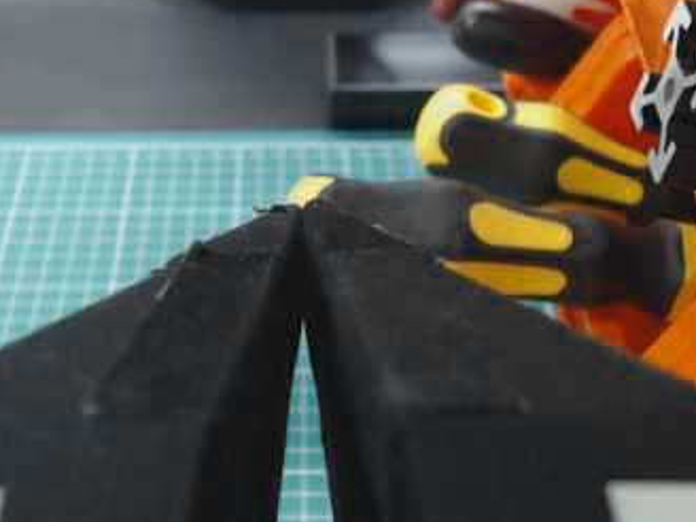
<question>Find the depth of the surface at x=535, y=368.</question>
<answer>roughly 9.6 cm</answer>
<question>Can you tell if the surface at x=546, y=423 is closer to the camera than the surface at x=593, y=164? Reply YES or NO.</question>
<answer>YES</answer>
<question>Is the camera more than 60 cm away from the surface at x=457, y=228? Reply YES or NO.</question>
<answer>NO</answer>
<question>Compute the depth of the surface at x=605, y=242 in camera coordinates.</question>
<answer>roughly 31.2 cm</answer>
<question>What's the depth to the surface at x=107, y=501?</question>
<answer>roughly 7.9 cm</answer>
